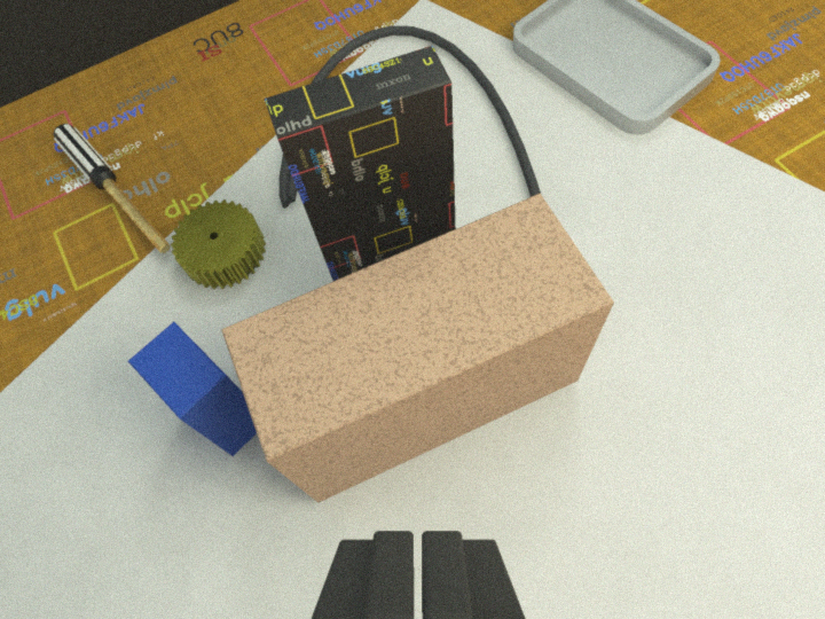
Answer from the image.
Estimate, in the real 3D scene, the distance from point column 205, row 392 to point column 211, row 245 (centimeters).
12.7
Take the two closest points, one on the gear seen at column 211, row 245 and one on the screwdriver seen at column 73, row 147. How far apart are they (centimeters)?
0.6
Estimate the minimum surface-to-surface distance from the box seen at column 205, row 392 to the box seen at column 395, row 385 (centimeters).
0.9
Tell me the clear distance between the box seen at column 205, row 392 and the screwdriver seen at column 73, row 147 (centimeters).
9.2
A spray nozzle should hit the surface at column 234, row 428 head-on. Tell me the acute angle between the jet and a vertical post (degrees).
90
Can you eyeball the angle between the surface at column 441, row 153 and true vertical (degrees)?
0
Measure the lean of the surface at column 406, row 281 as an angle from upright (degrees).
90
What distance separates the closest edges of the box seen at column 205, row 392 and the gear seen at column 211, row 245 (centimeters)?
5.6
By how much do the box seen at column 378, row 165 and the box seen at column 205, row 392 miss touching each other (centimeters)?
7.1
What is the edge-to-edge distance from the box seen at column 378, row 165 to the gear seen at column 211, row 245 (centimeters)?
5.2
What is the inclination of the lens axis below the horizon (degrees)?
64
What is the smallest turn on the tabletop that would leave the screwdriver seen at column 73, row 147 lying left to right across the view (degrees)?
48
